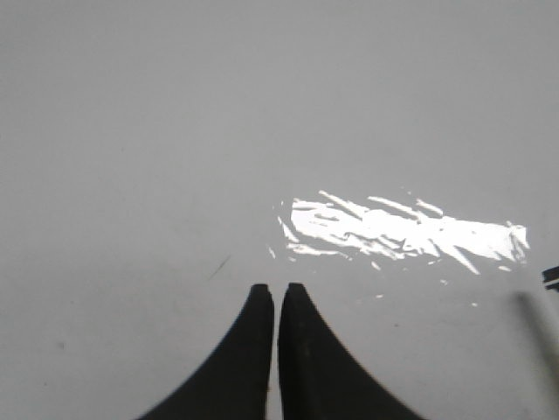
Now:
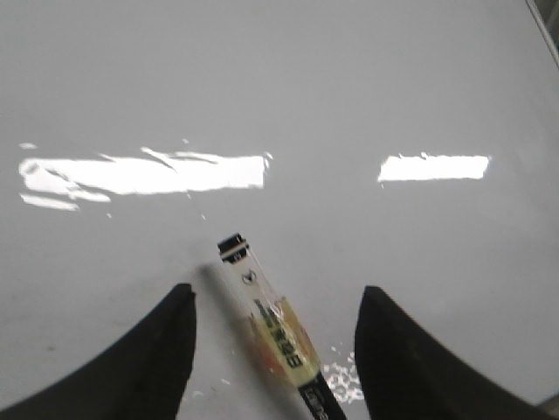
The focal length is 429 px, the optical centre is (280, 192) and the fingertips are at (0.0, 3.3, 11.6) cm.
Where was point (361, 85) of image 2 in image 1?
out of view
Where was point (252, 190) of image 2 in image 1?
out of view
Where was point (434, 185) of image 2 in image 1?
out of view
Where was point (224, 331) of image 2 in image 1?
[539, 360]
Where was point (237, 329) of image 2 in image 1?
[551, 362]
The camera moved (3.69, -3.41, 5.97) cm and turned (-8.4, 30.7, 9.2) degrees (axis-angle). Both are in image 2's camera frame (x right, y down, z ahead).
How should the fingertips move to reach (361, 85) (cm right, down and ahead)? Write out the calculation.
Match in image 1: out of view, so can't triangulate
Estimated depth ≈ 34.4 cm
Right of the camera = (x - centre x) · depth / focal length = (361 - 280) · 34.4 / 429 = 6.5 cm
Down from the camera = (y - centre y) · depth / focal length = (85 - 192) · 34.4 / 429 = -8.6 cm
From the fingertips = (right, down, depth) - fingertips = (6.5, -8.6, 34.4) - (0.0, 3.3, 11.6) = (6.5, -11.9, 22.8) cm
Between the fingers? no
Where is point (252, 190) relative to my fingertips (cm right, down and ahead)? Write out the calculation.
Match in image 1: out of view, so can't triangulate
Estimated depth ≈ 26.6 cm
Right of the camera = (x - centre x) · depth / focal length = (252 - 280) · 26.6 / 429 = -1.7 cm
Down from the camera = (y - centre y) · depth / focal length = (190 - 192) · 26.6 / 429 = -0.1 cm
From the fingertips = (right, down, depth) - fingertips = (-1.7, -0.1, 26.6) - (0.0, 3.3, 11.6) = (-1.7, -3.4, 15.0) cm
Between the fingers? no
